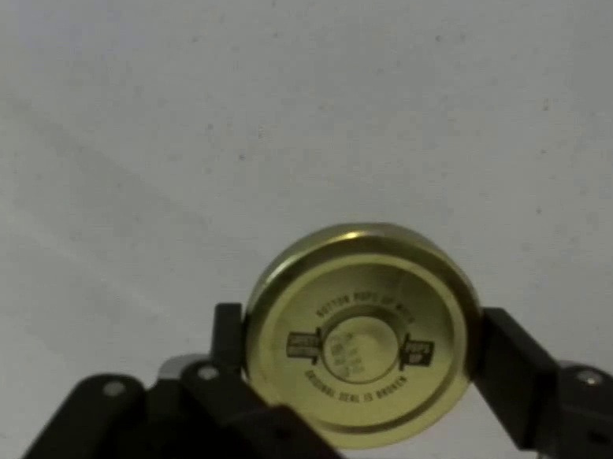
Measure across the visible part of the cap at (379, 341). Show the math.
Physical size ≈ 6.7 cm
Endpoints: (268, 266), (461, 397)
Apparent size = sqrt((461 - 268)^2 + (397 - 266)^2) = 233 px
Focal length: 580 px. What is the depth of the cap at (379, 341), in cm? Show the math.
Depth = focal length * physical size / apparent size = 580 * 6.7 / 233 = 16.7 cm
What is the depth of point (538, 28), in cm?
16.8
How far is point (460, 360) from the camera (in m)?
0.161
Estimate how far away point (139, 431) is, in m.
0.110
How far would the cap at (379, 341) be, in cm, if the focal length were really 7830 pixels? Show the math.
Depth = focal length * physical size / apparent size = 7830 * 6.7 / 233 = 225.2 cm
